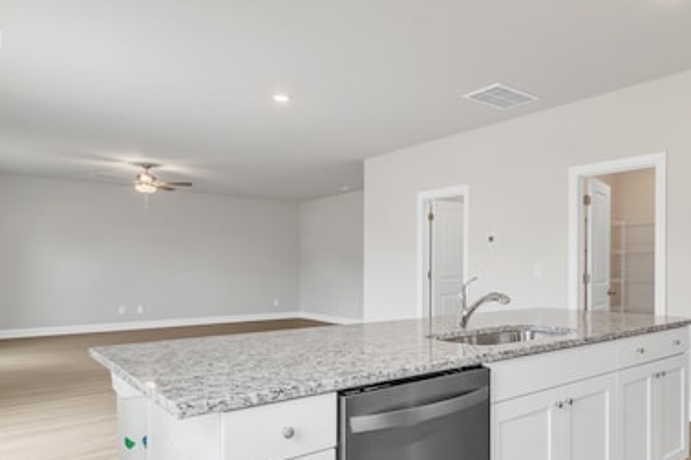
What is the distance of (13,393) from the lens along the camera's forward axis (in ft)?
17.2

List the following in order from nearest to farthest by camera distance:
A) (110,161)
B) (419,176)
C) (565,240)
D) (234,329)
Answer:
(565,240)
(419,176)
(110,161)
(234,329)

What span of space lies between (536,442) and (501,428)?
0.72 feet

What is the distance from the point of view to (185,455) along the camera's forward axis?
1.37 metres

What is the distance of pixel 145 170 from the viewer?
8072 millimetres

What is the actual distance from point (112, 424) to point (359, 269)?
6601 millimetres

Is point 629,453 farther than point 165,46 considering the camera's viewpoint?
No

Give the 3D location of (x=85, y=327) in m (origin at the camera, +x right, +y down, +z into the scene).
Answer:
(-4.42, 1.73, 9.69)

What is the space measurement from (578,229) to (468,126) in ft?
5.58

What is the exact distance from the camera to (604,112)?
4386 mm

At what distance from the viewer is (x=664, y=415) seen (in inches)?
97.9

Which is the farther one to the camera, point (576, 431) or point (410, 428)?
point (576, 431)

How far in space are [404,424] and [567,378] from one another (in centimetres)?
88

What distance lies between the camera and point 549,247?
188 inches

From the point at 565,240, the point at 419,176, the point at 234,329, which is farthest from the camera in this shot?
the point at 234,329

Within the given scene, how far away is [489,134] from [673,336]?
3355mm

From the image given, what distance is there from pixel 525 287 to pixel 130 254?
7579 millimetres

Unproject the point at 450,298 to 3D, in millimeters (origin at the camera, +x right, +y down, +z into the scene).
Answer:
(1350, 873, 6516)

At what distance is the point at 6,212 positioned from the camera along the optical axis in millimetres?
9313

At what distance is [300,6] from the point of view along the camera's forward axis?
319 cm

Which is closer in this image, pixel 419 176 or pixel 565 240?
pixel 565 240

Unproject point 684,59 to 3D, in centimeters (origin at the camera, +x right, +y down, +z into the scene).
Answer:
(241, -121, 360)

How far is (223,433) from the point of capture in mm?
1219
